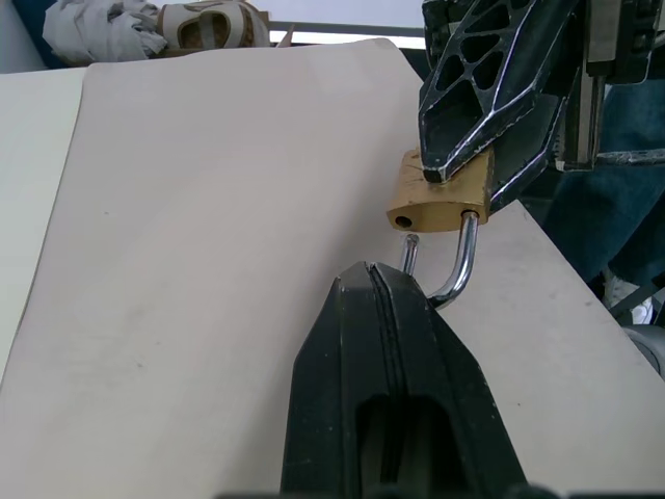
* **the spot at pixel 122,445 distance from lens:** 203 millimeters
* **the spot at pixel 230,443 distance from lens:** 207 millimeters
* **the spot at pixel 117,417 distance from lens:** 212 millimeters
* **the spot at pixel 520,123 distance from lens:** 117 millimeters
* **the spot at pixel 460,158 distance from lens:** 97 millimeters
